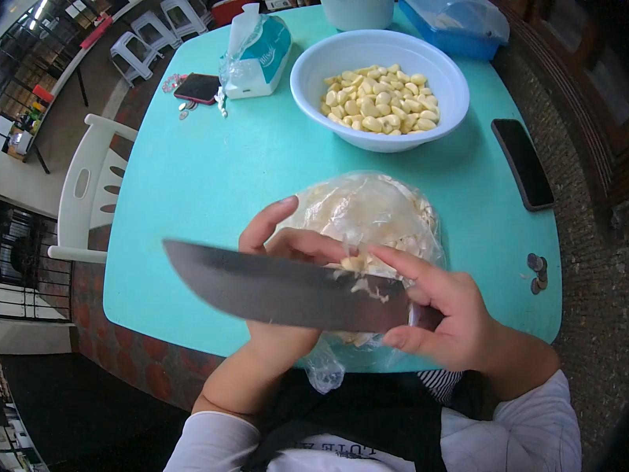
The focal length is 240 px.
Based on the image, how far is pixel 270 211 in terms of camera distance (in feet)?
0.485

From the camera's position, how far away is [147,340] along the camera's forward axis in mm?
1046

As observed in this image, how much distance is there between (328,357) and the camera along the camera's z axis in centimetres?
21.5

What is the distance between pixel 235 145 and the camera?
396 mm

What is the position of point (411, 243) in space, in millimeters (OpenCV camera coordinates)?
(103, 7, 243)

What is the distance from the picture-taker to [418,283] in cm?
15.4

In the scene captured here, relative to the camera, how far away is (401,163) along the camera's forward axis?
1.068 ft

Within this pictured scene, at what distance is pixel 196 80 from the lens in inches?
17.80

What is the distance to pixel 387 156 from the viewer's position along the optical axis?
33.0 centimetres

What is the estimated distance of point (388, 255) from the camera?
6.47 inches
